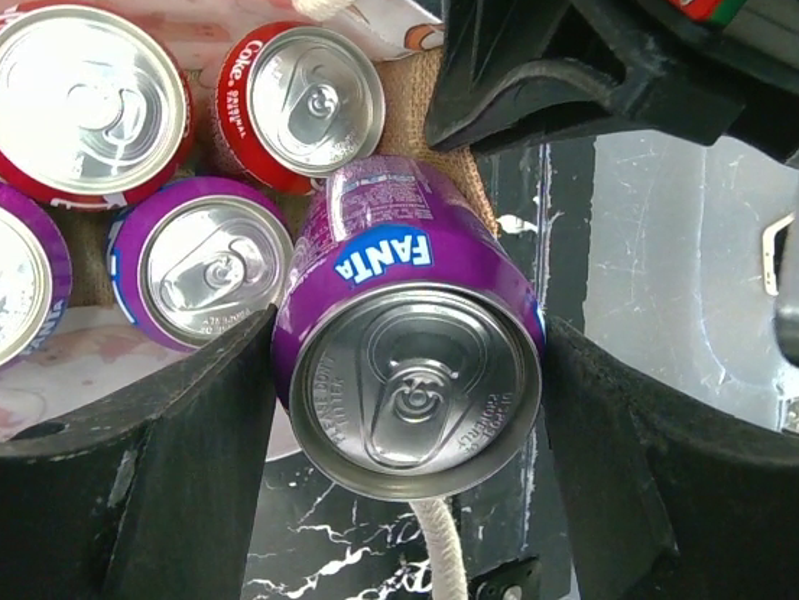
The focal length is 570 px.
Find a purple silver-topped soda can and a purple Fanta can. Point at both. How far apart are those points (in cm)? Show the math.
Purple silver-topped soda can: at (16, 256), depth ~ 16.1 cm
Purple Fanta can: at (408, 340), depth ~ 11.5 cm
Difference across the image ~ 11.5 cm
Depth difference = 16.1 - 11.5 = 4.6 cm
Total distance = sqrt(difference across the image**2 + depth difference**2) = sqrt(11.5**2 + 4.6**2) = 12.4 cm
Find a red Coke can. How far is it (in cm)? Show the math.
Location: (77, 104)
Edge pixels: (78, 3), (78, 208)
Size in pixels = 208 - 3 = 205 px
Physical size ~ 6.1 cm
Distance = focal length * physical size / size in pixels = 570 * 6.1 / 205 = 17.0 cm
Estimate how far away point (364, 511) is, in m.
0.375
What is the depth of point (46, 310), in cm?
16.7
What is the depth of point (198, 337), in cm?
19.7
